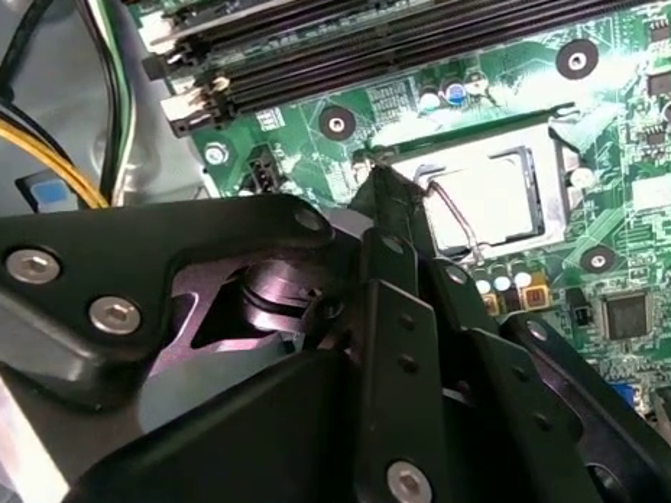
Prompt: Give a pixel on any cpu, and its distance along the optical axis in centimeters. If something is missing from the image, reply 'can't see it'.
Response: (489, 192), 19.0cm

